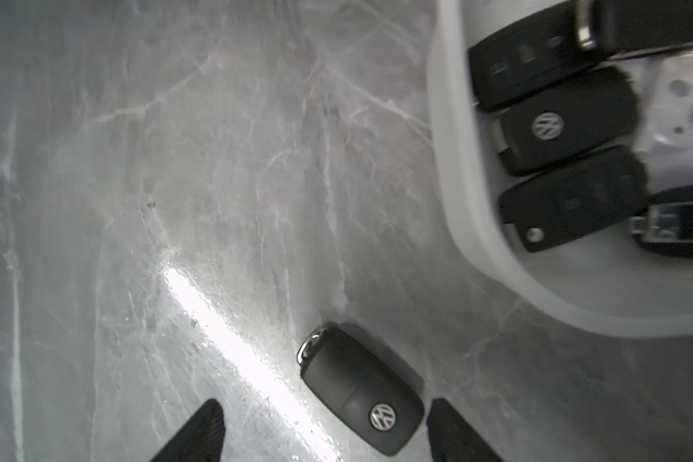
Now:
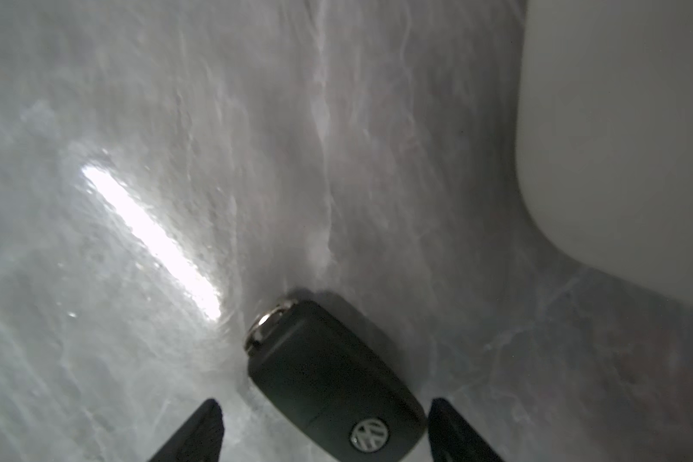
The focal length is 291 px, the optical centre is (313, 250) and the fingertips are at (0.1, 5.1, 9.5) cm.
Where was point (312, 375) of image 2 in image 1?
[340, 375]
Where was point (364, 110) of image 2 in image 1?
[355, 212]
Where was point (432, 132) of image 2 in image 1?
[398, 218]
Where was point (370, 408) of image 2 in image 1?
[380, 396]
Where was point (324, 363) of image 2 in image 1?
[347, 367]
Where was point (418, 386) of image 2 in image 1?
[420, 388]
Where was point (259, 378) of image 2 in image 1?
[307, 379]
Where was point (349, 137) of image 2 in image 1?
[348, 227]
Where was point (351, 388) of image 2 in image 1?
[366, 382]
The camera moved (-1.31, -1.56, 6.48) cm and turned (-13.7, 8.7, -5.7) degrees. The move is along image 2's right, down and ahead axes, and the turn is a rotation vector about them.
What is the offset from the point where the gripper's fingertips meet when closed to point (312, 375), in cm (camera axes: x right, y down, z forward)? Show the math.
Match in image 1: (340, 375)
Lens distortion: small
With the camera's turn undone = (340, 375) rotated by (13.7, -8.7, 5.7) degrees = (287, 299)
Shift in y = 299 - 375 = -76 px
Pixels from centre = 299 - 250 = 49 px
Depth = (focal length * move down - pixels from centre * move ahead) / shift = (291 * (-1.56) - 49 * 6.48) / (-76) = (-453.96 - 317.52) / (-76) = -771.48 / (-76) = 10.2 cm
Right of the camera ≈ 0.0 cm
Down from the camera ≈ 4.1 cm
Offset = (right, down, depth) - fingertips = (0.0, 4.1, 10.2) - (0.1, 5.1, 9.5) = (-0.1, -1.0, 0.7) cm
Between the fingers? maybe
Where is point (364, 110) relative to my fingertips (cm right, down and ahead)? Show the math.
Match in image 1: (355, 212)
Lens distortion: small
With the camera's turn undone = (355, 212) rotated by (13.7, -8.7, 5.7) degrees = (319, 141)
Shift in x = 319 - 364 = -45 px
Pixels from centre = 319 - 313 = 6 px
Depth = (focal length * move right - pixels from centre * move ahead) / shift = (291 * (-1.31) - 6 * 6.48) / (-45) = (-381.21 - 38.88) / (-45) = -420.09 / (-45) = 9.3 cm
Right of the camera ≈ 1.6 cm
Down from the camera ≈ -4.2 cm
Offset = (right, down, depth) - fingertips = (1.6, -4.2, 9.3) - (0.1, 5.1, 9.5) = (1.5, -9.3, -0.2) cm
Between the fingers? no
